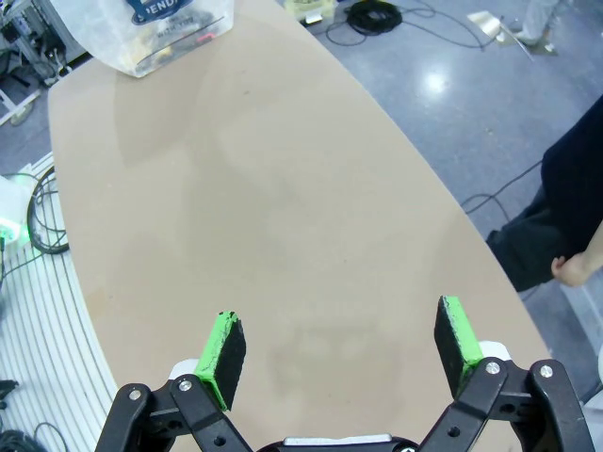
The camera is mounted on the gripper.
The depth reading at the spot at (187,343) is 45 cm.
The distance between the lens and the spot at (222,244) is 50 cm.
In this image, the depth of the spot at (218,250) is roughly 49 cm.
